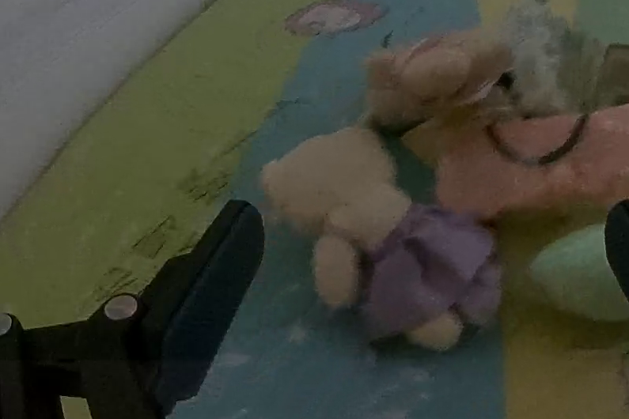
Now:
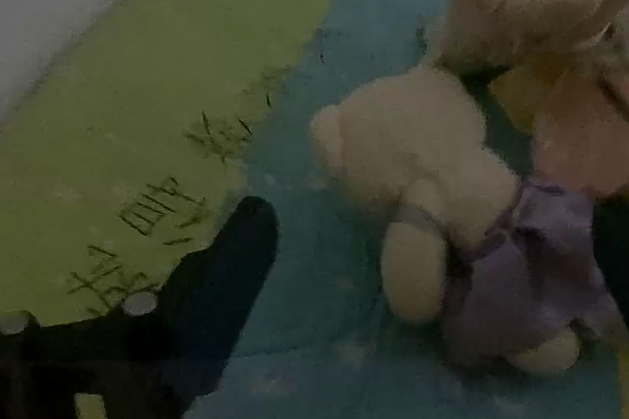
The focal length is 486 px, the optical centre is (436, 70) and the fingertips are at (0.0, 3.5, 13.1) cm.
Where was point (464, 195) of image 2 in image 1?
[368, 216]
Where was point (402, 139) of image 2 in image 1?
[324, 181]
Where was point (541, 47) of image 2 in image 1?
[435, 106]
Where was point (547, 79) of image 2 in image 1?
[454, 127]
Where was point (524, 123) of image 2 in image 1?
[433, 162]
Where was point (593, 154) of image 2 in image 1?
[478, 184]
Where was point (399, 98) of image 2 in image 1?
[325, 151]
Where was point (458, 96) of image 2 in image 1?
[371, 147]
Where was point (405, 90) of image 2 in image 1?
[330, 145]
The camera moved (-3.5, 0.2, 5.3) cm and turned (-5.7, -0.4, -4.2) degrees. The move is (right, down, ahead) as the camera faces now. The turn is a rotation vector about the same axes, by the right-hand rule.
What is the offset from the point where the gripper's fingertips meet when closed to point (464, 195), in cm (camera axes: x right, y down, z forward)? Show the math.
Same point in image 1: (368, 216)
Lens distortion: small
Without the rotation = (368, 216) rotated by (5.7, 0.4, 4.2) degrees = (365, 160)
Disparity in x = 365 - 464 = -99 px
Pixels from centre = 365 - 436 = -71 px
Depth = (focal length * move right - pixels from centre * move ahead) / disparity = (486 * (-3.5) - (-71) * 5.3) / (-99) = (-1701 - (-376.3)) / (-99) = -1324.7 / (-99) = 13.4 cm
Right of the camera = (x - centre x) * depth / focal length = (464 - 436) * 13.4 / 486 = 0.8 cm
Down from the camera = (y - centre y) * depth / focal length = (195 - 70) * 13.4 / 486 = 3.4 cm
Offset = (right, down, depth) - fingertips = (0.8, 3.4, 13.4) - (0.0, 3.5, 13.1) = (0.8, -0.1, 0.3) cm
Between the fingers? yes
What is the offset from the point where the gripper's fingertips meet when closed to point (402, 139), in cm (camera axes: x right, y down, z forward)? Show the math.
Same point in image 1: (324, 181)
Lens distortion: small
Without the rotation = (324, 181) rotated by (5.7, 0.4, 4.2) degrees = (323, 123)
Disparity in x = 323 - 402 = -79 px
Pixels from centre = 323 - 436 = -113 px
Depth = (focal length * move right - pixels from centre * move ahead) / disparity = (486 * (-3.5) - (-113) * 5.3) / (-79) = (-1701 - (-598.9)) / (-79) = -1102.1 / (-79) = 14.0 cm
Right of the camera = (x - centre x) * depth / focal length = (402 - 436) * 14.0 / 486 = -1.0 cm
Down from the camera = (y - centre y) * depth / focal length = (139 - 70) * 14.0 / 486 = 2.0 cm
Offset = (right, down, depth) - fingertips = (-1.0, 2.0, 14.0) - (0.0, 3.5, 13.1) = (-1.0, -1.5, 0.9) cm
Between the fingers? maybe
